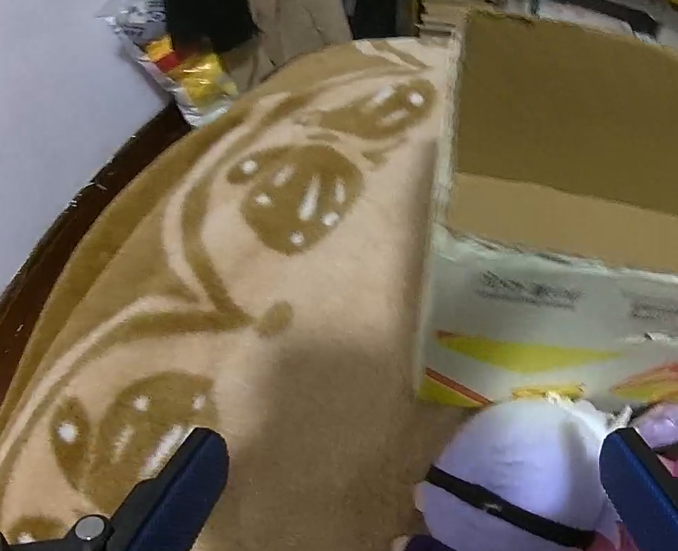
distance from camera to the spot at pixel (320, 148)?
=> 31.7 cm
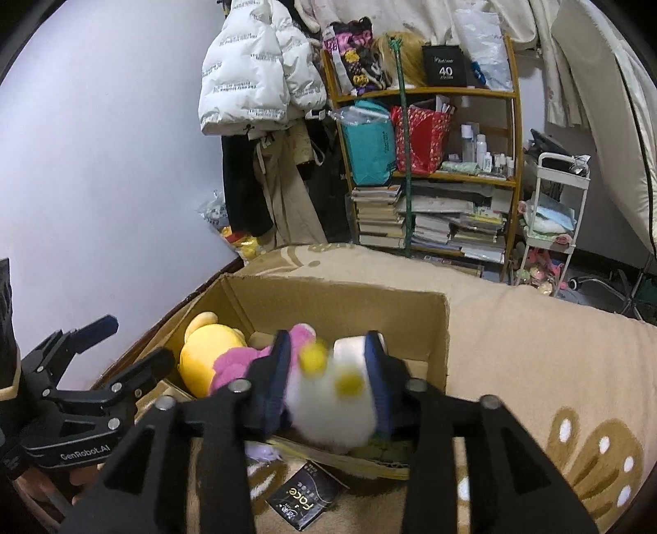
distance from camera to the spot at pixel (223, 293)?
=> 28.4 cm
